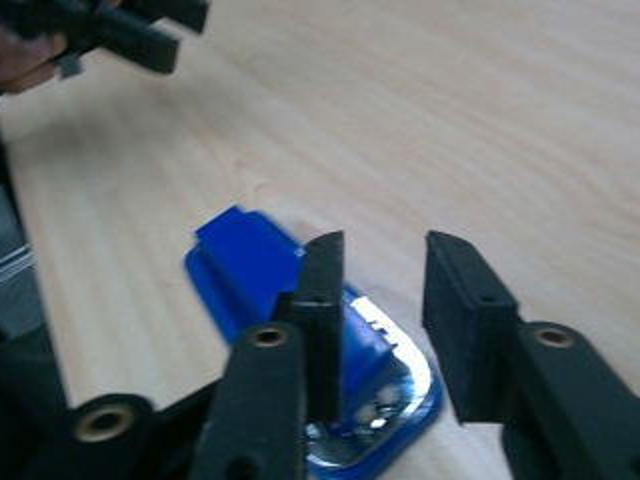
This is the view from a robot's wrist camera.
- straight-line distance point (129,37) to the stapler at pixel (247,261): 0.147 meters
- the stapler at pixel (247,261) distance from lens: 0.173 meters
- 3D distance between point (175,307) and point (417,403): 0.124 meters
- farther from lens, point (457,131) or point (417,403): Point (457,131)
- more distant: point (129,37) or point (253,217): Point (129,37)
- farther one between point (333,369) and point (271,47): Point (271,47)
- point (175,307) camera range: 0.212 meters
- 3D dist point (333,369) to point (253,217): 0.121 meters
